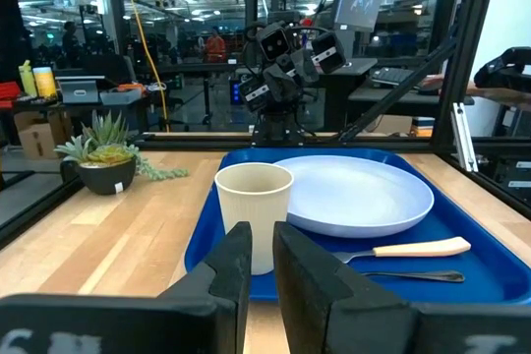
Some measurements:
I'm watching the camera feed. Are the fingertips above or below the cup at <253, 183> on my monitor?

Below.

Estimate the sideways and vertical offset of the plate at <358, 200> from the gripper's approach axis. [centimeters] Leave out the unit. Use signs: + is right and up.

(18.6, -14.0)

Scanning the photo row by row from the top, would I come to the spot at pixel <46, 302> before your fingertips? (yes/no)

No.

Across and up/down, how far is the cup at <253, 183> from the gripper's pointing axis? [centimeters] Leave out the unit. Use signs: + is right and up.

(1.4, -7.2)

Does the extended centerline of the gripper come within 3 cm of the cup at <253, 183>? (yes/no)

No.

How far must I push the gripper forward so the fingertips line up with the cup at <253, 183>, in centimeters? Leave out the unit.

24.5

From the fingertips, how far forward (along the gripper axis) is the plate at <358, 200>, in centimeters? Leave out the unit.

35.5

